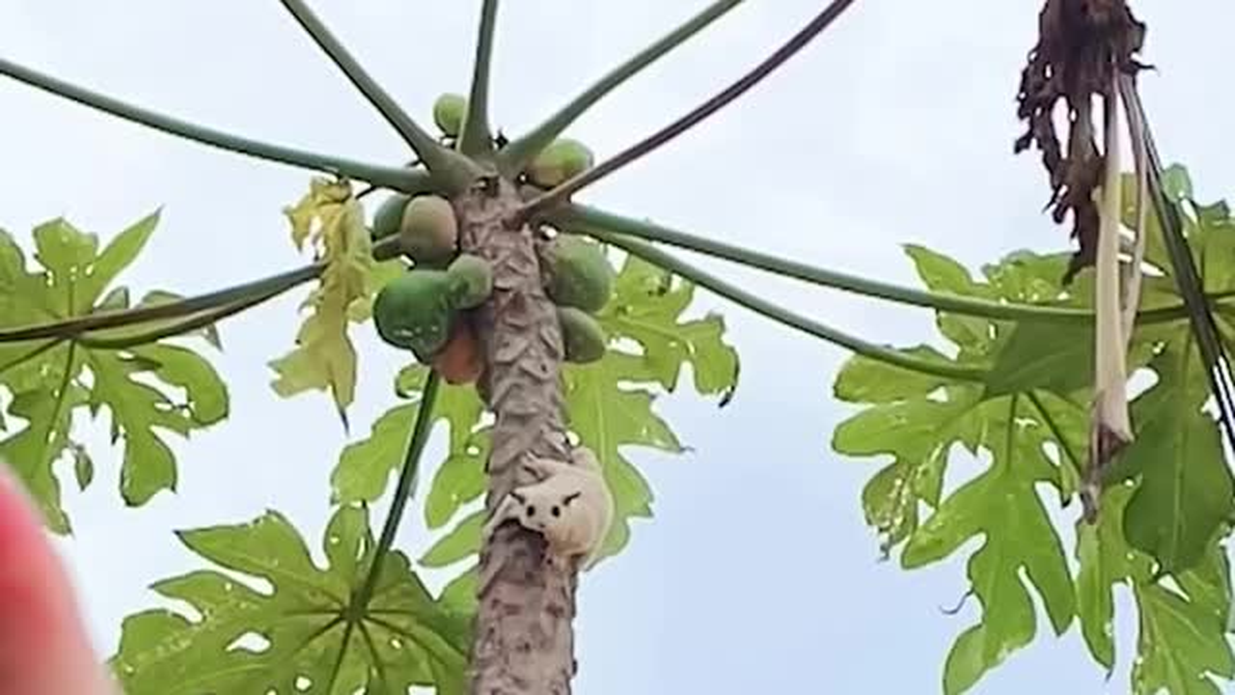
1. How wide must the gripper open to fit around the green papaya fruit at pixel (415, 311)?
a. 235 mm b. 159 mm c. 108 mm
c. 108 mm
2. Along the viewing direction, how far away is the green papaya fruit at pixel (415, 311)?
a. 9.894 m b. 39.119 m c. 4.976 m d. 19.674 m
c. 4.976 m
